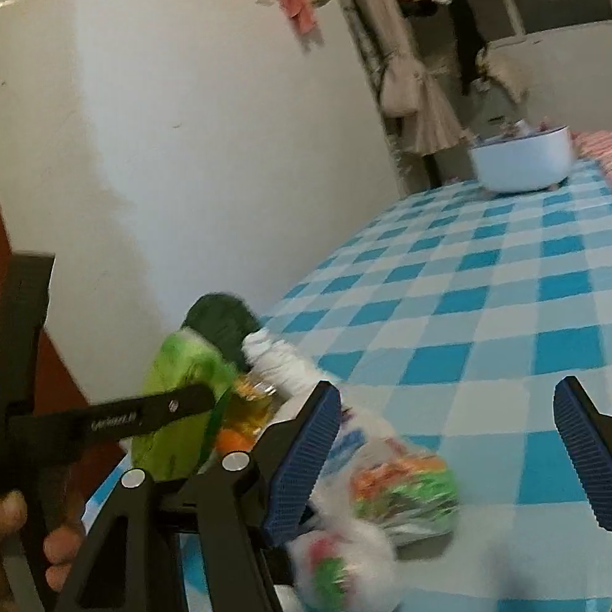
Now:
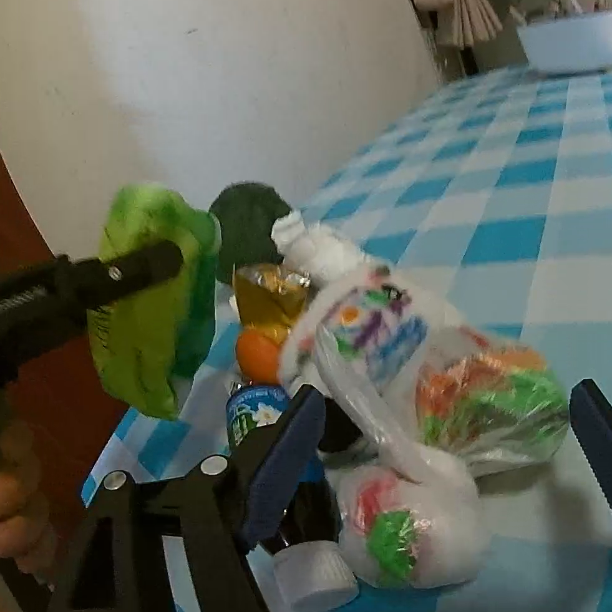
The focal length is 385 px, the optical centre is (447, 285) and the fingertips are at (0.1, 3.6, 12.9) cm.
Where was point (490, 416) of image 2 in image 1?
[402, 501]
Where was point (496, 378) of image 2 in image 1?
[406, 477]
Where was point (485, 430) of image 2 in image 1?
[399, 511]
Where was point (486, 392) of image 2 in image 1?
[399, 486]
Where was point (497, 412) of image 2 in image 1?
[407, 499]
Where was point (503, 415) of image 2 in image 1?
[411, 501]
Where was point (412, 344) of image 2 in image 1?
[351, 450]
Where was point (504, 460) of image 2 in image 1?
[413, 532]
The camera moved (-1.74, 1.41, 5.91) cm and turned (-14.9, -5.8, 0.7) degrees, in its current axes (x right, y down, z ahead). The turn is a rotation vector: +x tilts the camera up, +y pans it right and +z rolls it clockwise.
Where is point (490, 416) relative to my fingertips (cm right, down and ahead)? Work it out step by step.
Same point in image 1: (402, 501)
Lens distortion: too large to triangulate
Depth by eye ≈ 11.8 cm
Right of the camera ≈ 1.4 cm
Down from the camera ≈ 4.2 cm
Offset = (right, down, depth) - fingertips = (1.4, 4.2, 11.8) - (0.1, 3.6, 12.9) = (1.3, 0.6, -1.1) cm
Between the fingers? yes
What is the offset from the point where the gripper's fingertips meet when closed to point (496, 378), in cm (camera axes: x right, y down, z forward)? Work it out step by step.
Same point in image 1: (406, 477)
Lens distortion: too large to triangulate
Depth by eye ≈ 12.6 cm
Right of the camera ≈ 1.6 cm
Down from the camera ≈ 3.2 cm
Offset = (right, down, depth) - fingertips = (1.6, 3.2, 12.6) - (0.1, 3.6, 12.9) = (1.5, -0.4, -0.3) cm
Between the fingers? yes
